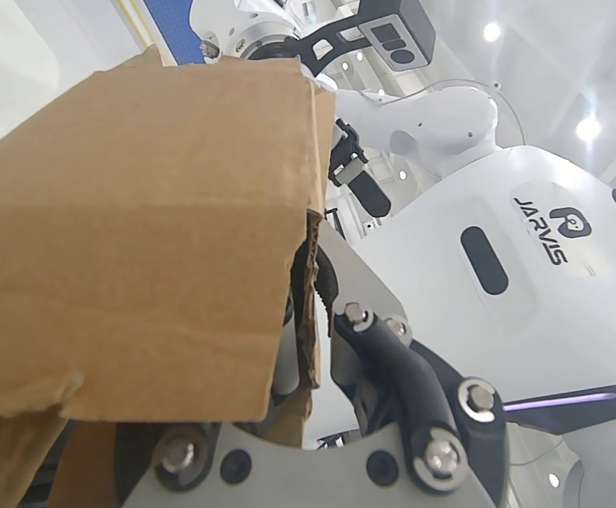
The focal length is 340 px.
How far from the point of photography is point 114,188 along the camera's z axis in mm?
61

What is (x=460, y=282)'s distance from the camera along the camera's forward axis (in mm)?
325

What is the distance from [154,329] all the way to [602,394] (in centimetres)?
35.3

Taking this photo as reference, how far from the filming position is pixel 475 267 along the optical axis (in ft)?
1.05

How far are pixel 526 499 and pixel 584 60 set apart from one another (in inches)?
211.52

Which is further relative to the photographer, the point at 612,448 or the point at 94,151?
the point at 612,448

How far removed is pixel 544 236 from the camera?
28.5cm

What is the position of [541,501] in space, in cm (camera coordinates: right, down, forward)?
(285.2, 303.8, 411.9)

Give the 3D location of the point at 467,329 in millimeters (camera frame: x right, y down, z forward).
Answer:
(145, 68, 312)

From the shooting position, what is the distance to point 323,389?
0.39m

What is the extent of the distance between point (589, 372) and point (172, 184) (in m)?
0.34

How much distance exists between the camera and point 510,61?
13.839ft

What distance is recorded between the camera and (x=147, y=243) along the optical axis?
58 millimetres

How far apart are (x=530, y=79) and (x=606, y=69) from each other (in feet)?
2.85

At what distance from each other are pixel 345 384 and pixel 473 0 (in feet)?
19.24

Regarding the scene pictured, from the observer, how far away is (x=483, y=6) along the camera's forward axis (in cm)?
417.4

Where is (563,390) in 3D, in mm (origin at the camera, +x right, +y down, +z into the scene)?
(210, 113, 277)

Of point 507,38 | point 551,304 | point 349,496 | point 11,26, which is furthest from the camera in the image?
point 507,38

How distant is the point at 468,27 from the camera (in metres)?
4.46

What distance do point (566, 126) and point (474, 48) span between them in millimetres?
1673

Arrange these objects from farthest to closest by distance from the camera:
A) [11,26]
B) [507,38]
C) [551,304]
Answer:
1. [507,38]
2. [11,26]
3. [551,304]

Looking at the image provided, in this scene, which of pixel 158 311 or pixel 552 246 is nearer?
pixel 158 311

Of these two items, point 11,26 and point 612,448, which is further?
point 11,26
